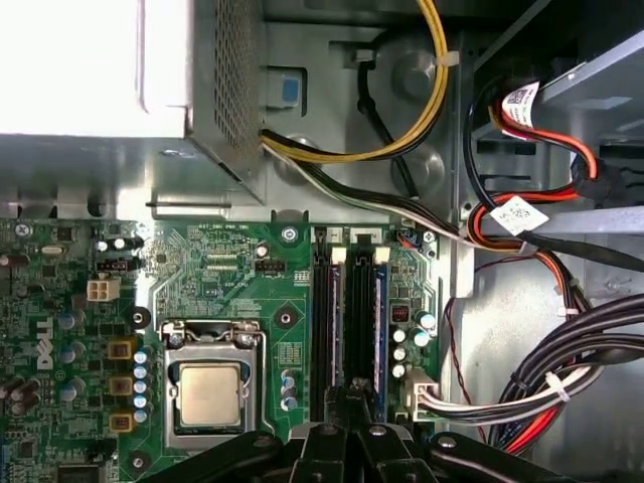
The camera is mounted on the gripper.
[INFO] depth reading for the spot at pixel [396, 118]: 22 centimeters.
[INFO] the spot at pixel [507, 158] behind the spot at pixel [525, 238] (depth): 7 centimeters.
[INFO] distance the blue-edged strip @ [381, 336] to the spot at pixel [507, 158]: 12 centimeters.
[INFO] true distance the spot at pixel [221, 268] to the spot at pixel [525, 238]: 14 centimeters.
